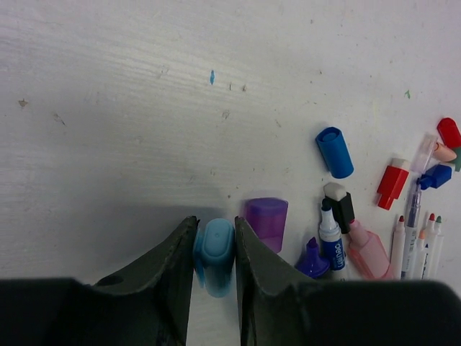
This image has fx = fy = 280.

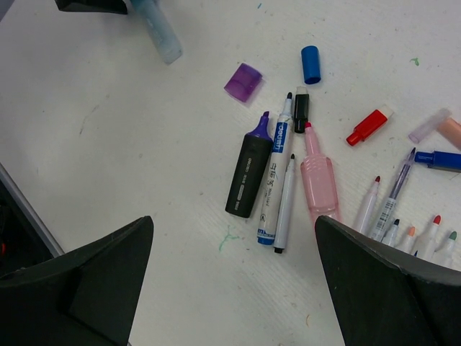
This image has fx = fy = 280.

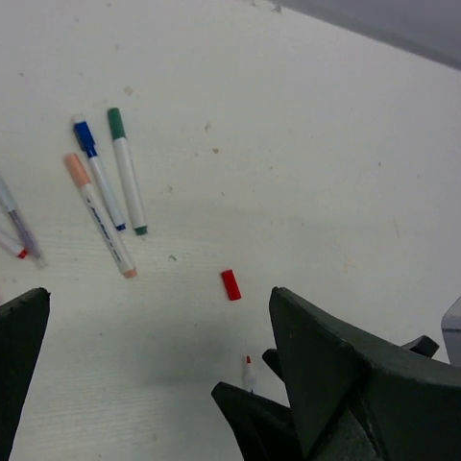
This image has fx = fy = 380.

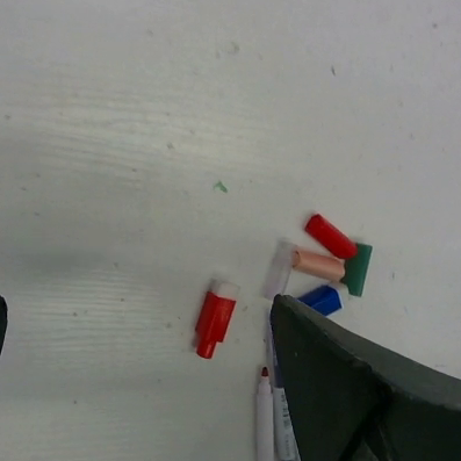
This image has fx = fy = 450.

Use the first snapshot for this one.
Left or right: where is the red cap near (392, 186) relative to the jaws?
right

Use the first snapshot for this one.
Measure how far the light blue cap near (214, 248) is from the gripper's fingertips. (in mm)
32 mm

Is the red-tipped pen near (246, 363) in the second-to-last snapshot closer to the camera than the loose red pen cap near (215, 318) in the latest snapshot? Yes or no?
no

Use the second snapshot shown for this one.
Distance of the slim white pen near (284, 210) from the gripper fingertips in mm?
108 mm

